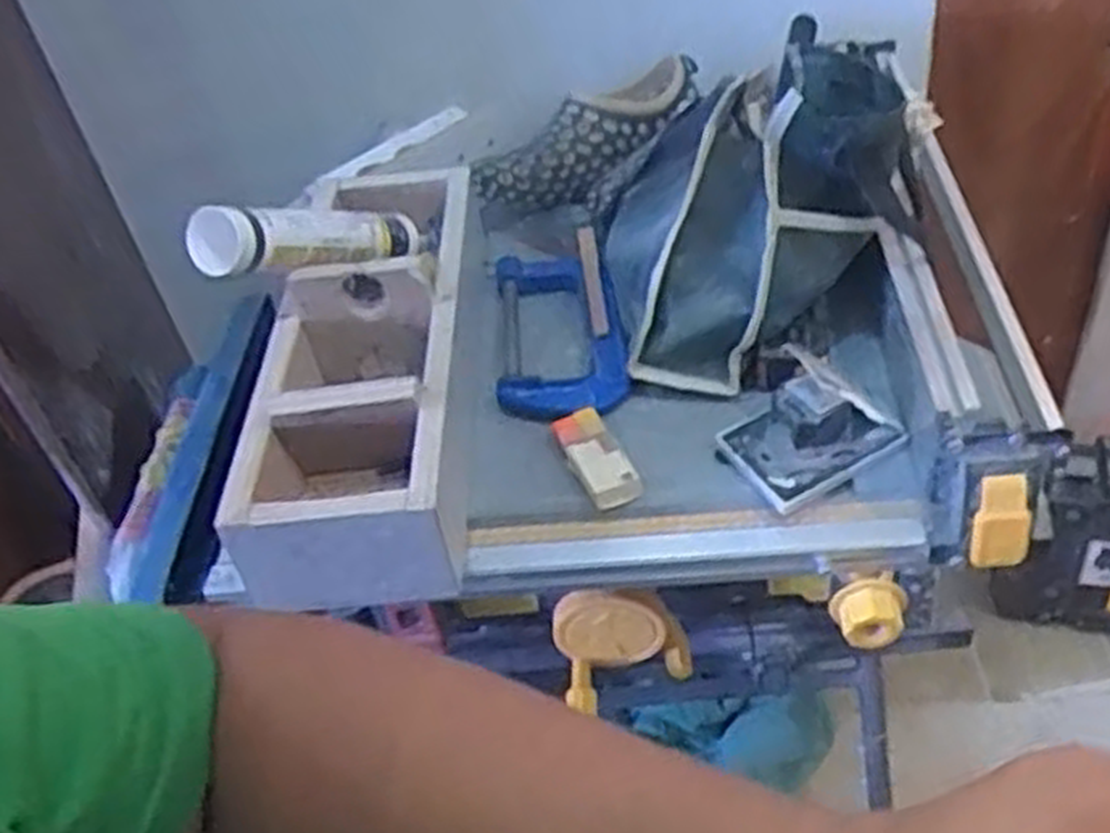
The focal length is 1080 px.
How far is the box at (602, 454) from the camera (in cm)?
81.4
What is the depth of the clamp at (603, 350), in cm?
92.8
